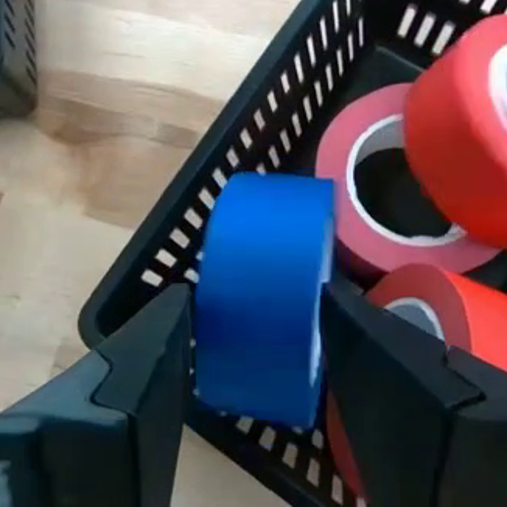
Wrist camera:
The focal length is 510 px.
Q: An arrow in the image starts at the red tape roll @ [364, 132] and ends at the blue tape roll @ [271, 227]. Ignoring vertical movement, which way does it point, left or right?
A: left
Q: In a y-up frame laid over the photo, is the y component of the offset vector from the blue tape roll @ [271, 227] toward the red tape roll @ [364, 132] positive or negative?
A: positive
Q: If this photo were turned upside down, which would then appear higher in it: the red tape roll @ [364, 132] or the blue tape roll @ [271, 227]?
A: the blue tape roll
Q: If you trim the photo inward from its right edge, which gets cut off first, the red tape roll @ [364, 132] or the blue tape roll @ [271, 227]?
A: the red tape roll
